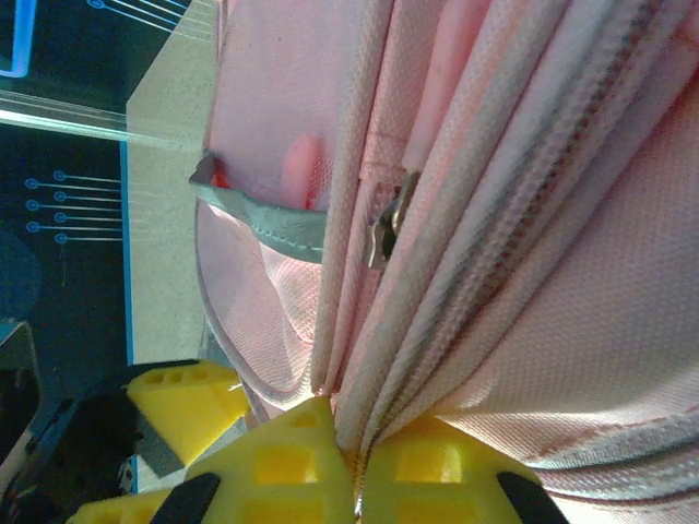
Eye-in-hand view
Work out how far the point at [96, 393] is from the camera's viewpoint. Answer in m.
0.213 meters from the camera.
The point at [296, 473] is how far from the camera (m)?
The point at [296, 473] sits about 0.071 meters away.
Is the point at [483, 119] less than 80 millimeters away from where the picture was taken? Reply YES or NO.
YES
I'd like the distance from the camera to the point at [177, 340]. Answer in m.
It's about 0.535 meters away.
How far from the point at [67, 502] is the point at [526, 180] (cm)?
~20.9 centimeters
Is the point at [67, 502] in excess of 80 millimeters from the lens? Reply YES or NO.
YES
